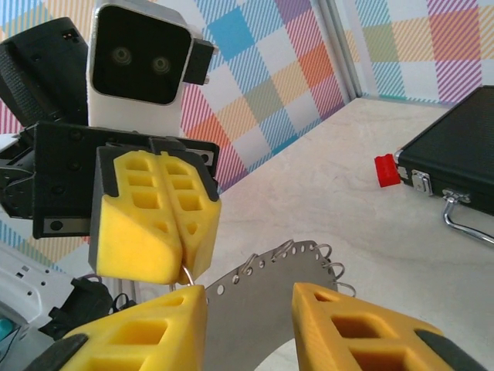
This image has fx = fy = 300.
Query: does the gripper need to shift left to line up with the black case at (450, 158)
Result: Nope
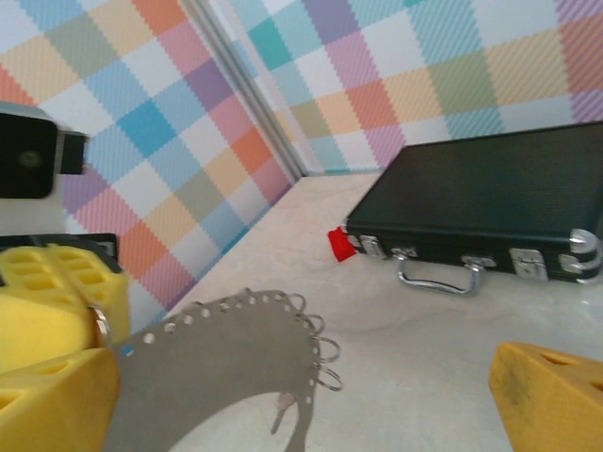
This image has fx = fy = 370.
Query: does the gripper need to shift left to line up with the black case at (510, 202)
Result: Nope
